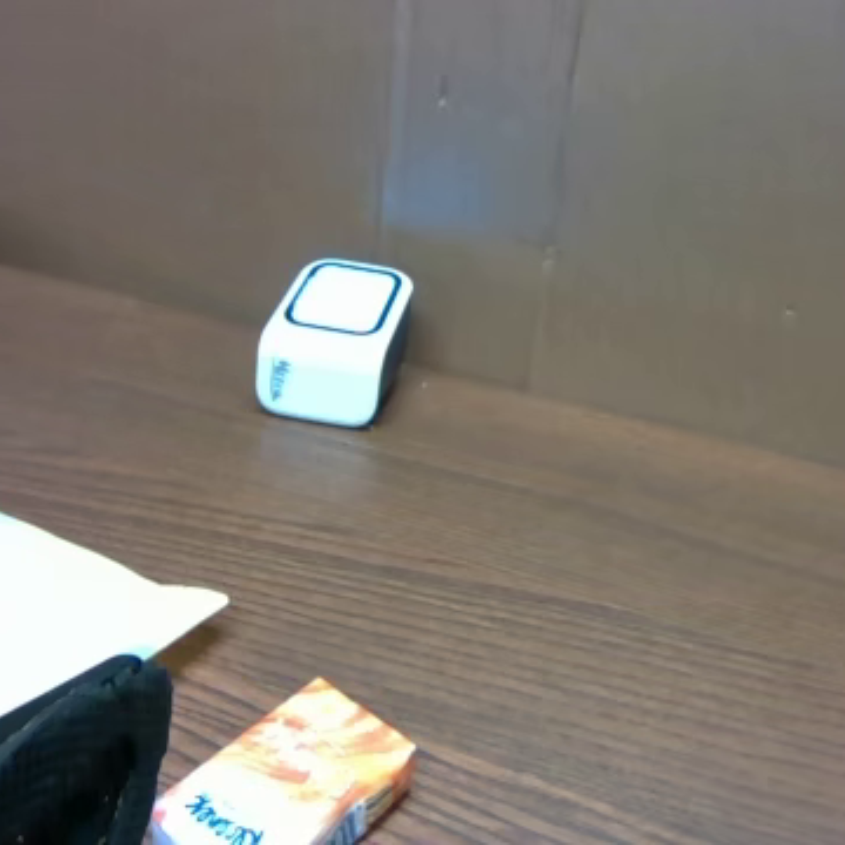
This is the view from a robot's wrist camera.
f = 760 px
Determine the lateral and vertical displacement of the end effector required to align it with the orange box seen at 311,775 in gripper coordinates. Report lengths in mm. Left 77 mm, down 147 mm
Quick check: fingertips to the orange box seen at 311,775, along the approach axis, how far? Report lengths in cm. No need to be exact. 11 cm
